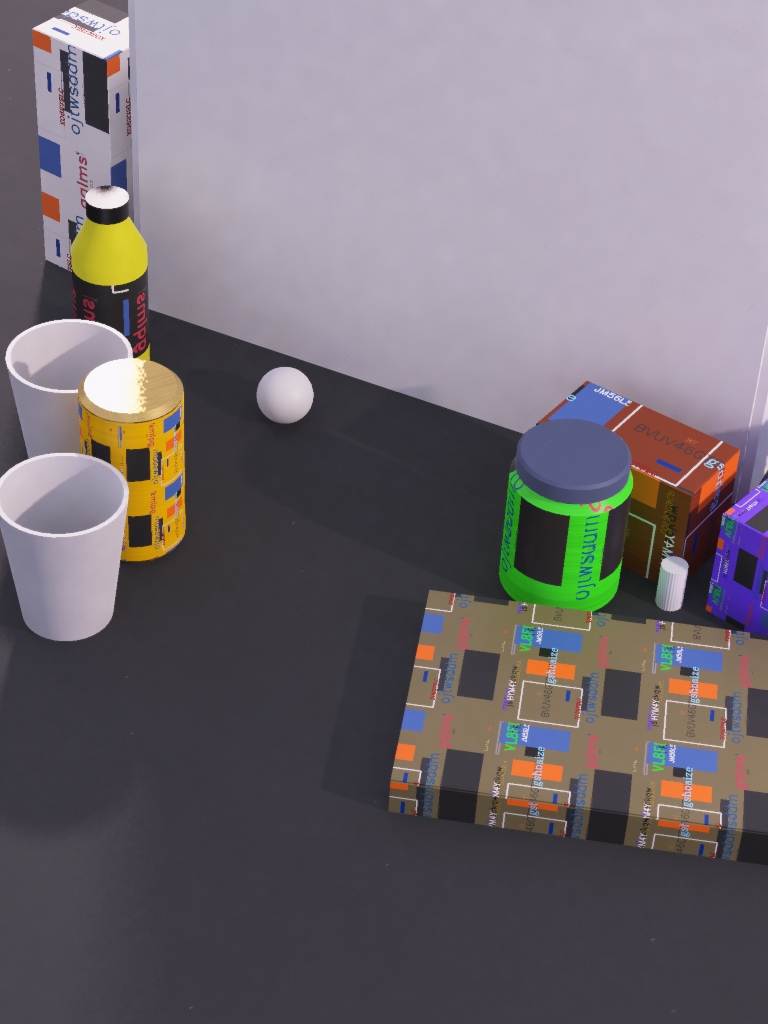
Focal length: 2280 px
Seen from the camera, the ball near (284, 395) lies at a depth of 158 cm.
Seen from the camera, the cap near (671, 583) lies at a depth of 146 cm.
Seen from the camera, the cup near (70, 564) lies at a depth of 138 cm.
Seen from the camera, the jar near (566, 515) lies at a depth of 140 cm.
Seen from the camera, the point at (433, 125) lies at a depth of 150 cm.
Seen from the camera, the point at (433, 675) lies at a depth of 138 cm.
In camera coordinates, the point at (634, 707) has a depth of 137 cm.
The point at (409, 750) has a depth from the camera of 133 cm.
